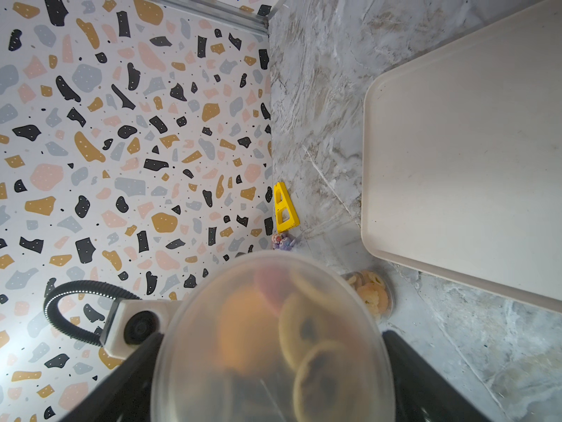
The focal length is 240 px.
1. How far off is pixel (150, 120) from whoever took this picture in metres?
0.60 m
2. In this picture, how far from the camera is the beige tray at (489, 145) in metres?
0.27 m
3. How far into the scene is pixel (366, 31), counting from the camera in metres?
0.40 m
4. Checking: how far is pixel (489, 85) from my camera right now in metres?
0.27 m
5. Pixel (300, 43) closer than 0.3 m to the lens? Return a boolean.
False
6. How far from the camera would you say pixel (40, 285) is in metres?
0.53 m
7. If I'm looking through this camera, how far away is pixel (26, 167) in metres?
0.50 m
